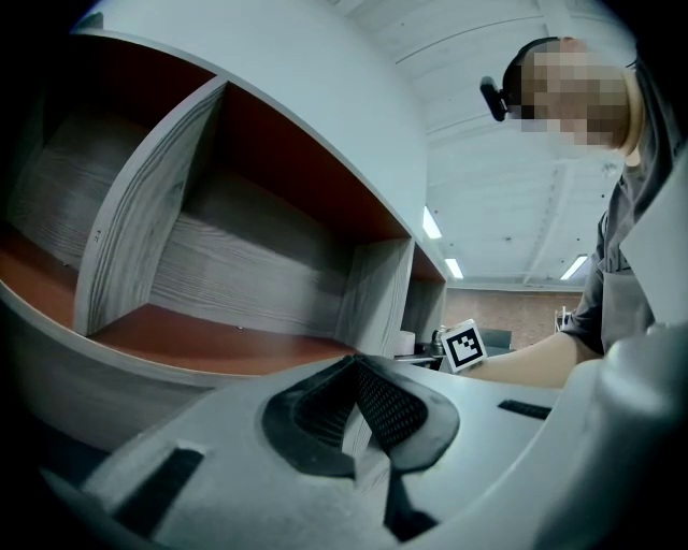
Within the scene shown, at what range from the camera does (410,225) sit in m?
0.546

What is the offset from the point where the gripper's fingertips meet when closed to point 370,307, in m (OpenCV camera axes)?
(0.033, 0.003, 0.162)

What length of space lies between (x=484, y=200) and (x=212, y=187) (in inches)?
108.57

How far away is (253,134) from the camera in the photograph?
0.396 ft

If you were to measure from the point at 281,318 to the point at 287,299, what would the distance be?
32 mm

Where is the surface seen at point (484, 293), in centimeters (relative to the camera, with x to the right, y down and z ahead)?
(412.2, 56.5, 397.4)

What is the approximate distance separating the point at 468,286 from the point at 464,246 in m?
1.951

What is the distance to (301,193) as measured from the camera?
21.3cm

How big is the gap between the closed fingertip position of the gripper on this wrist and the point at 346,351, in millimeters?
148

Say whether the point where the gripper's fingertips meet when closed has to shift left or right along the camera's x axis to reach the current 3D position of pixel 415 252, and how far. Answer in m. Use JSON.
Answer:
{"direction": "right", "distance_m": 0.130}

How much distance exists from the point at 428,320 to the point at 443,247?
3.584m

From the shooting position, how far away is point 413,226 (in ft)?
1.853

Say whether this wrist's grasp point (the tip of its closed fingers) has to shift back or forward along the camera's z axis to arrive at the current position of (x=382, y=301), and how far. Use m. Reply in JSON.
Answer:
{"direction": "forward", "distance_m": 0.149}

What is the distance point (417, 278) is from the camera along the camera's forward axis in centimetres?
45.3

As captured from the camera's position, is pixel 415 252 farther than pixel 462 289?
No

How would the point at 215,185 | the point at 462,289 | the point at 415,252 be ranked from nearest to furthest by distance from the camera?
the point at 215,185
the point at 415,252
the point at 462,289

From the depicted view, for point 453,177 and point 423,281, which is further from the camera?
point 453,177

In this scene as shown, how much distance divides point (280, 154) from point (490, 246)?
389.5cm

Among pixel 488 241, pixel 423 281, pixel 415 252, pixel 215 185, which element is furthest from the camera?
pixel 488 241

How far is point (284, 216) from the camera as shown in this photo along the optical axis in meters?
0.239

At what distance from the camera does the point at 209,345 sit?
119mm

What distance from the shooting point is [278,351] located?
0.170 m

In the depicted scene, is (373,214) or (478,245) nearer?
(373,214)

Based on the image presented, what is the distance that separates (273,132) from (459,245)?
3840 millimetres

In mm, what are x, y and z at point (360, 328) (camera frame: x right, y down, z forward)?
(25, 93, 273)

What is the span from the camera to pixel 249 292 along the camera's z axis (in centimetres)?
20.7

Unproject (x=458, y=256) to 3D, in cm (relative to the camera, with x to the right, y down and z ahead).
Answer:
(271.2, -45.3, 345.3)
